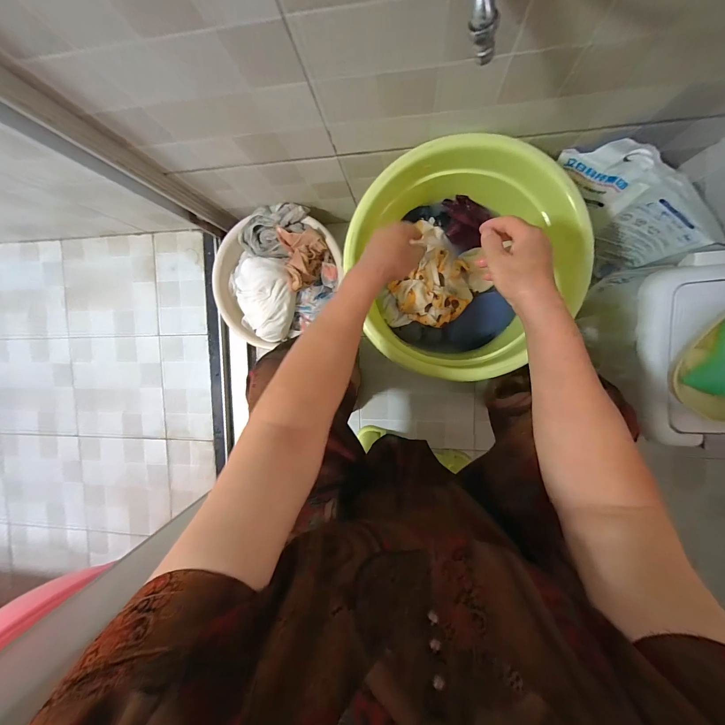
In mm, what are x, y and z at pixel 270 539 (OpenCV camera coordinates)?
(-67, 129, 225)

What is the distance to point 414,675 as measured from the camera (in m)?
0.193

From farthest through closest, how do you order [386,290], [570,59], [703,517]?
[703,517]
[386,290]
[570,59]

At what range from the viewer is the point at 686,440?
0.426 metres

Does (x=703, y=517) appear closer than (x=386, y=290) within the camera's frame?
No

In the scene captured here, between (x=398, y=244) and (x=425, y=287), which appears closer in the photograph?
(x=398, y=244)

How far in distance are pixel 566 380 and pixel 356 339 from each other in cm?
22.0

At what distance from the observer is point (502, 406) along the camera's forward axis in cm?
45.7

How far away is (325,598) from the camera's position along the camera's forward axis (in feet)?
0.713

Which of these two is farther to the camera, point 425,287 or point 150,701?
point 425,287

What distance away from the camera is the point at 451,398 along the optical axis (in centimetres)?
82.3

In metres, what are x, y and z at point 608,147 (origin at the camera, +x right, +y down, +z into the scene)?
(0.372, -0.325, 0.465)

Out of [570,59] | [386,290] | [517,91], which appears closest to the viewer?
[570,59]

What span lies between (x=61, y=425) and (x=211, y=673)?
124.5cm

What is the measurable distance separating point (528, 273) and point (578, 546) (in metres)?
0.263

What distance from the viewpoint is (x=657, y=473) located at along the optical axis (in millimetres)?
815

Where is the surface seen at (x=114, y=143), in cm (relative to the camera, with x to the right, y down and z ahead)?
(-37.6, -33.2, 46.7)

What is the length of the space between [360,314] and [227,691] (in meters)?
0.302

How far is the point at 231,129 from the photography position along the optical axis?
1.518 ft

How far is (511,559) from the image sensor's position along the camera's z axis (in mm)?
274

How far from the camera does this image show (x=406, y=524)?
32.5 cm

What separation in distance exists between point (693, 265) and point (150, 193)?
35.32 inches

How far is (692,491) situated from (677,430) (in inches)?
23.34
